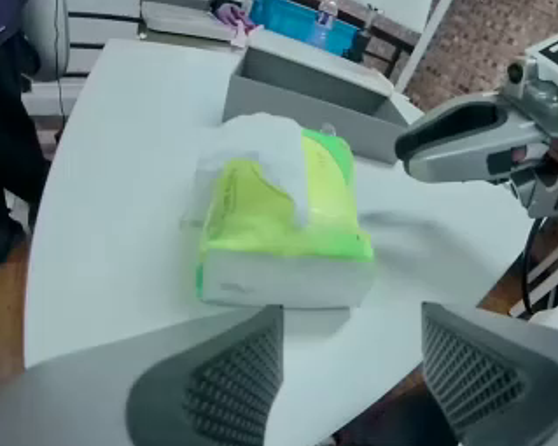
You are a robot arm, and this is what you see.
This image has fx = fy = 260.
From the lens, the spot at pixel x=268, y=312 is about 10 centimetres away.
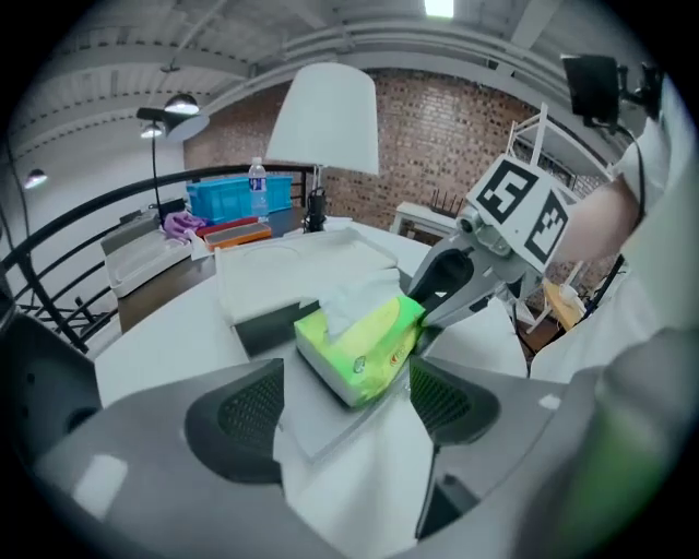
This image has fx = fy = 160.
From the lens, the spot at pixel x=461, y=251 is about 17 centimetres away.
